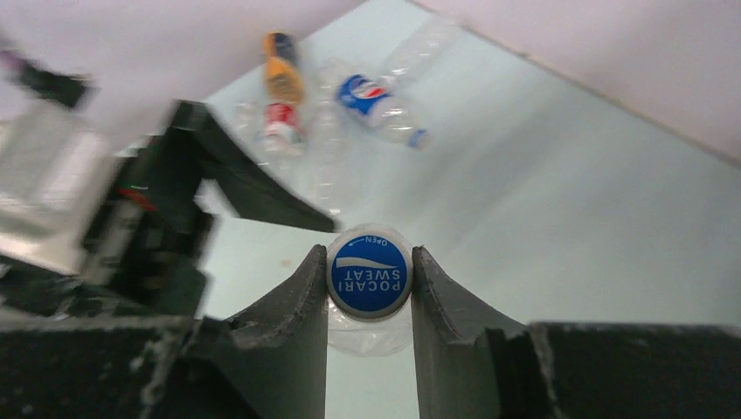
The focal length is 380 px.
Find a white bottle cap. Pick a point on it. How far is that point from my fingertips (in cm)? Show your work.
Where the fingertips would meet: at (371, 255), depth ≈ 14.9 cm
White bottle cap: at (369, 253), depth ≈ 12.0 cm
Ahead = object depth - fingertip depth = 12.0 - 14.9 = -2.9 cm
Right of the fingertips ≈ -0.1 cm
Down from the fingertips ≈ -0.4 cm
Total distance = √(ahead² + right² + down²) = √((-2.9)² + (-0.1)² + (-0.4)²) = 2.9 cm
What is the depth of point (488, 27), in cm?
70.6
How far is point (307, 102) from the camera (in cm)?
66.0
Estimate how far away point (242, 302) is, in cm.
48.4
